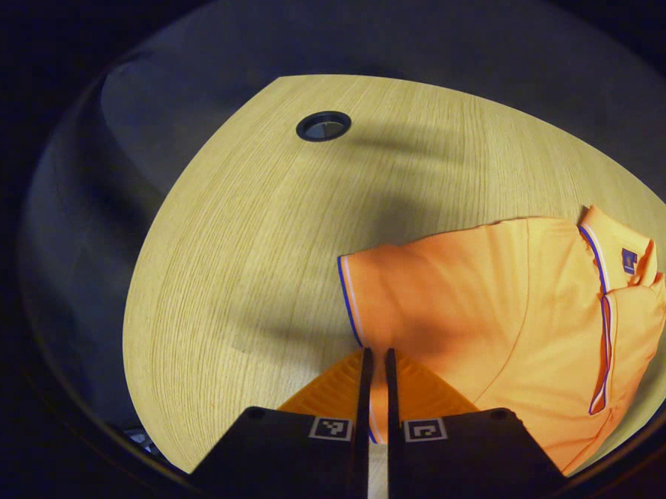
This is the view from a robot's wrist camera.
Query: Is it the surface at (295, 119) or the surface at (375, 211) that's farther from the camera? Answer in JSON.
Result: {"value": "surface at (295, 119)"}
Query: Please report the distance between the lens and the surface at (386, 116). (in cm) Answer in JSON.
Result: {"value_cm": 21.8}
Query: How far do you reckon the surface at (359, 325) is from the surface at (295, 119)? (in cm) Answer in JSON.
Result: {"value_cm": 25.1}
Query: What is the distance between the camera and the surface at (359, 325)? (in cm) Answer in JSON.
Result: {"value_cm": 15.1}
